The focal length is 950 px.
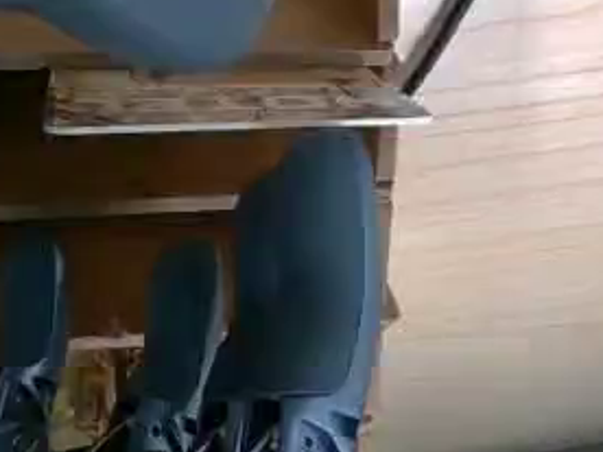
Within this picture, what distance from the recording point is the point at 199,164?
175 mm

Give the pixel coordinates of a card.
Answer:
(226, 101)

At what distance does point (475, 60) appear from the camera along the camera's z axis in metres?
0.277

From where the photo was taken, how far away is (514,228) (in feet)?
1.094

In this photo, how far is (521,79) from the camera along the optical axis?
11.24 inches

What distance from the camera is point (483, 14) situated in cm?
26.6

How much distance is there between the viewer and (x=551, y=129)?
30.4 centimetres

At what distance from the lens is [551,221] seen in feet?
1.098

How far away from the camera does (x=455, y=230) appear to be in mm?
329
